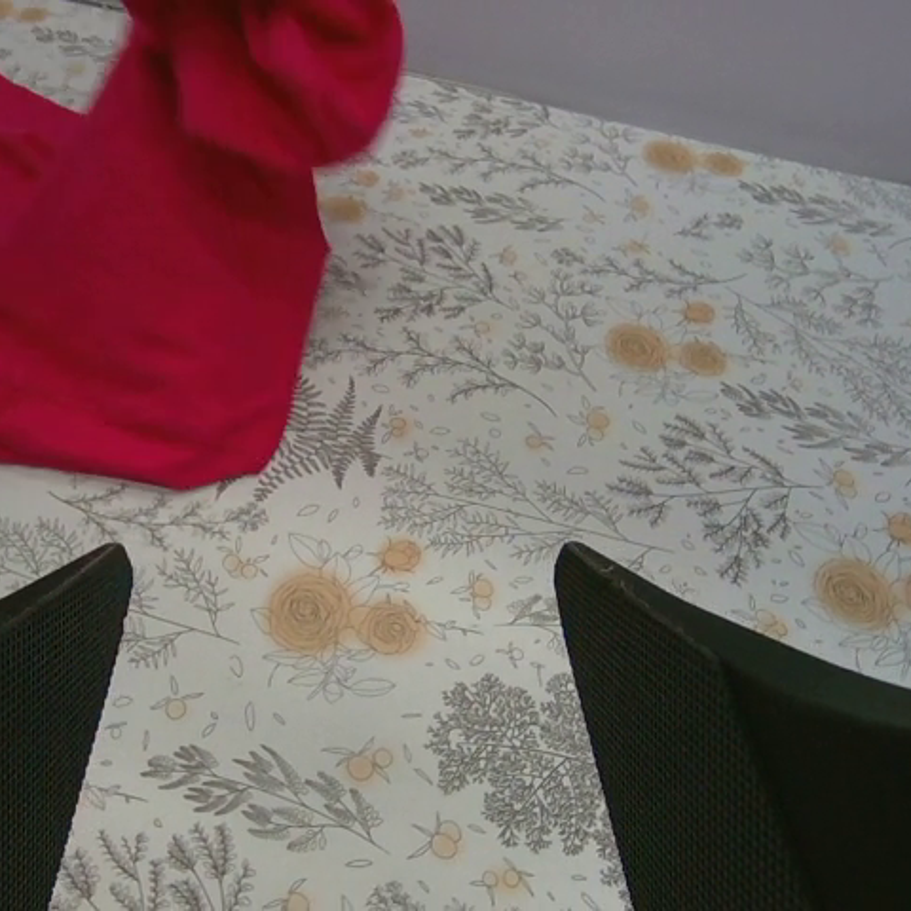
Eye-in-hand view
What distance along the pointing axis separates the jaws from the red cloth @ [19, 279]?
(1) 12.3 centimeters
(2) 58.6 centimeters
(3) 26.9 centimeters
3

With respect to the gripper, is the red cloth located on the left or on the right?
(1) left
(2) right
1

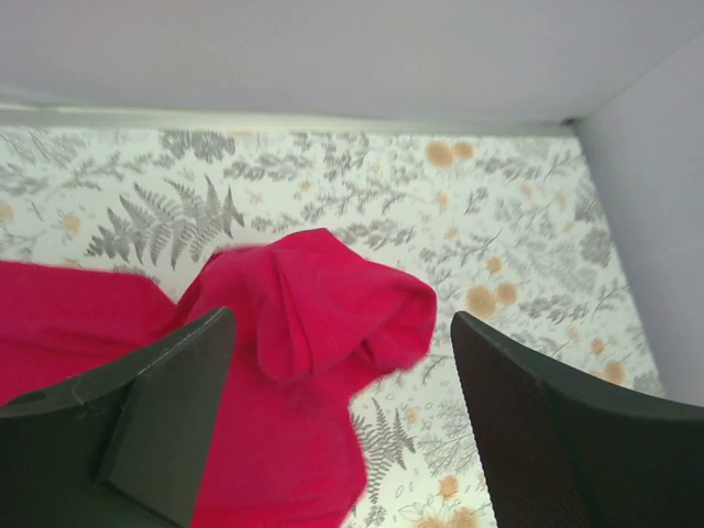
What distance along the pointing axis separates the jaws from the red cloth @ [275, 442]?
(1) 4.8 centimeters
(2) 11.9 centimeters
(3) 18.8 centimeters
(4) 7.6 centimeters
1

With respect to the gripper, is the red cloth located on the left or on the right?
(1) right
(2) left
2

